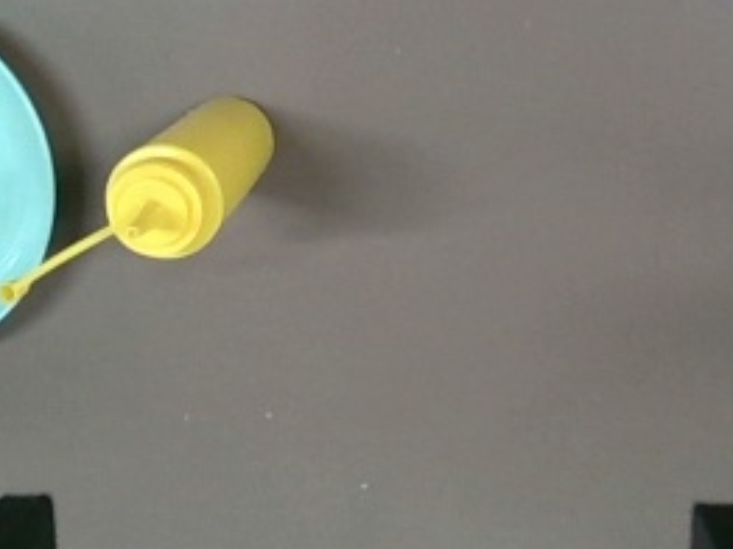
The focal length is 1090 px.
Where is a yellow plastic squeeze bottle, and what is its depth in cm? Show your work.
Position in the image: (183, 183)
Endpoints: (110, 183), (184, 257)
Size in pixels = √((184 − 110)² + (257 − 183)²) = 105 px
Real size ≈ 4.1 cm
Depth = focal length × real size ÷ size in pixels = 1090 × 4.1 ÷ 105 = 42.6 cm
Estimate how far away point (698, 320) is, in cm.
58.6
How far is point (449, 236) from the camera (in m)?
0.579
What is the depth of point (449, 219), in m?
0.578
